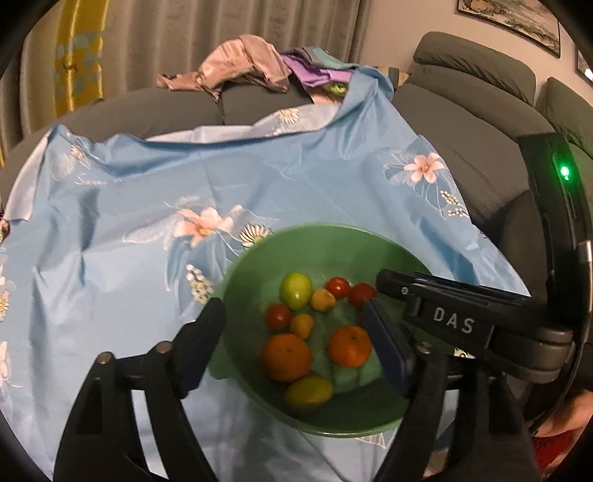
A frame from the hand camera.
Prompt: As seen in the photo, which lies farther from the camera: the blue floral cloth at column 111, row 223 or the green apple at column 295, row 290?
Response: Probably the blue floral cloth.

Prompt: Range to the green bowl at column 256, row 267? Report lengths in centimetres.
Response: Close to 21.8 centimetres.

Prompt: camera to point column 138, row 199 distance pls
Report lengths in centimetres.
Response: Roughly 35.9 centimetres from the viewpoint.

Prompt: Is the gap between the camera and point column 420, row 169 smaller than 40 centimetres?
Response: Nope.

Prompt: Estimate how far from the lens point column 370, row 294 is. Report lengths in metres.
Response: Close to 0.243 metres.

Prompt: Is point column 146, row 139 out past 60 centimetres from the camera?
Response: Nope.

